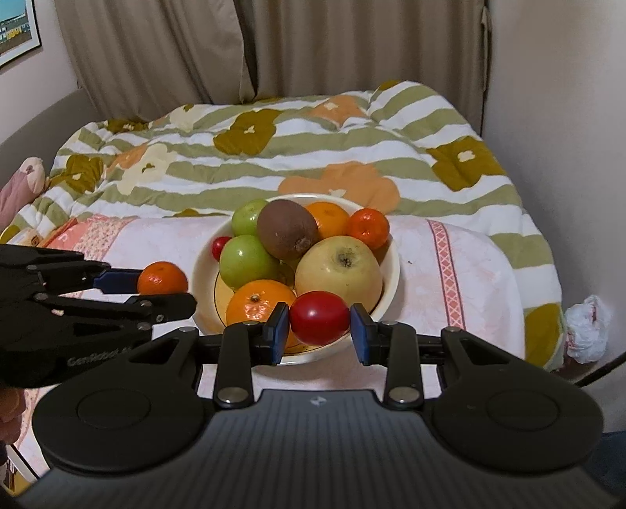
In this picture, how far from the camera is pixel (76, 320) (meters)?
0.094m.
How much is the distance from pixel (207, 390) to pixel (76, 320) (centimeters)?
12.9cm.
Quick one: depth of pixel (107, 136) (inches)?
43.4in.
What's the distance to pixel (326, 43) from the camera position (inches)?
41.0in.
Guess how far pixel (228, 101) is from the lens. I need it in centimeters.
116.3cm.
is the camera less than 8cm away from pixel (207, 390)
Nope.
